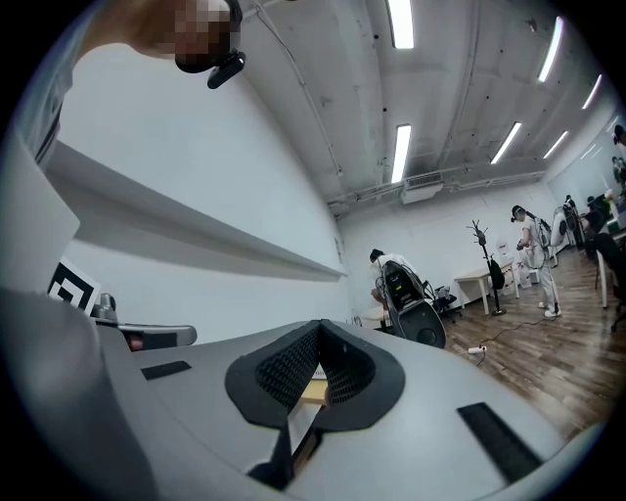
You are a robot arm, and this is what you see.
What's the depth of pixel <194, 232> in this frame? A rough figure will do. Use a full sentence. Pixel <194, 232> is at a depth of 0.5 m.
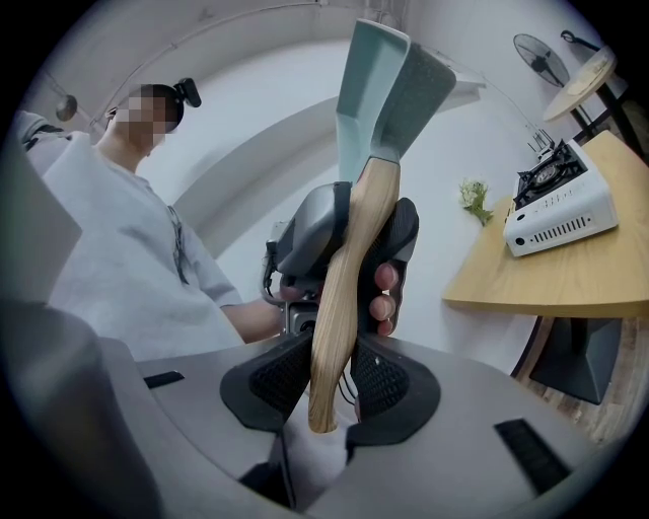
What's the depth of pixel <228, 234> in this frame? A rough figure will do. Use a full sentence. Pixel <228, 234> is at a depth of 0.5 m.
